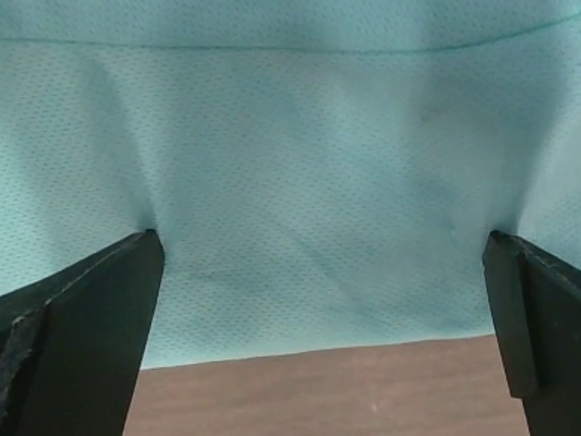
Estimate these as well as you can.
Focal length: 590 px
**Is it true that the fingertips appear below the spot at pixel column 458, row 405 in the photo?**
no

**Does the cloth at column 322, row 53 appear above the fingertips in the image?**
yes

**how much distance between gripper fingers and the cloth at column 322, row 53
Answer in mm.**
50 mm

